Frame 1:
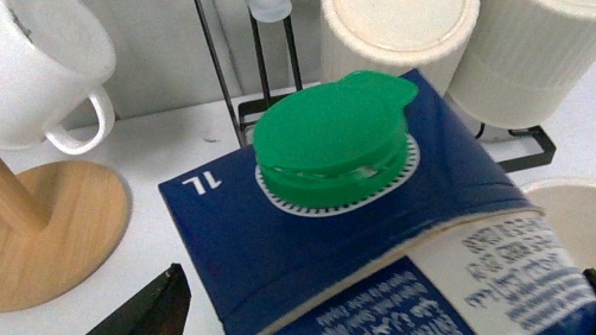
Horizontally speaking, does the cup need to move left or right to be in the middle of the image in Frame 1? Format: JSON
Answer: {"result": "right"}
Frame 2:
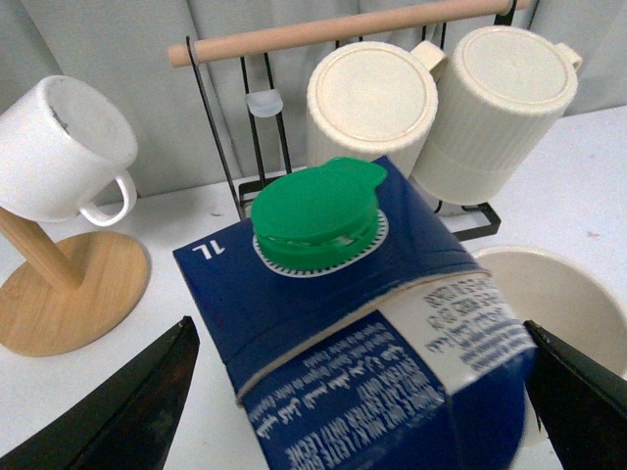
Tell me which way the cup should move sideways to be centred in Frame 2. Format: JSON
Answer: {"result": "right"}
